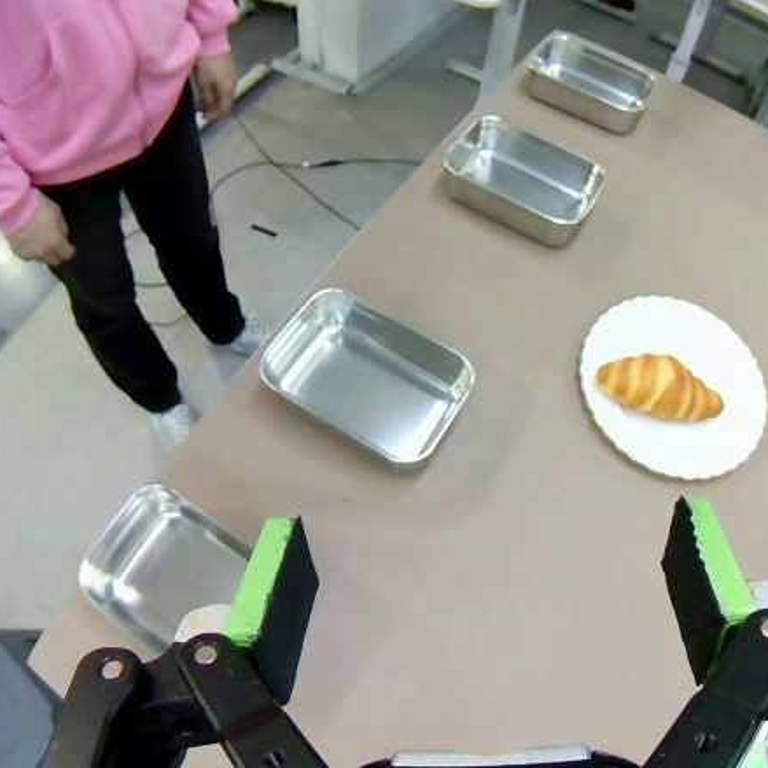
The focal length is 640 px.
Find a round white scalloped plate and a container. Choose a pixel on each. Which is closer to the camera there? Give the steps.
Round white scalloped plate: at (679, 329), depth ~ 69.9 cm
Container: at (539, 189), depth ~ 80.2 cm
Depths: 69.9 < 80.2
Closer: round white scalloped plate
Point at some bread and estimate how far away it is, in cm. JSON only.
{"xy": [653, 384], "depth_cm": 62.5}
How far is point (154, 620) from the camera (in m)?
0.499
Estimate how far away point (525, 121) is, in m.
0.872
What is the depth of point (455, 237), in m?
0.749
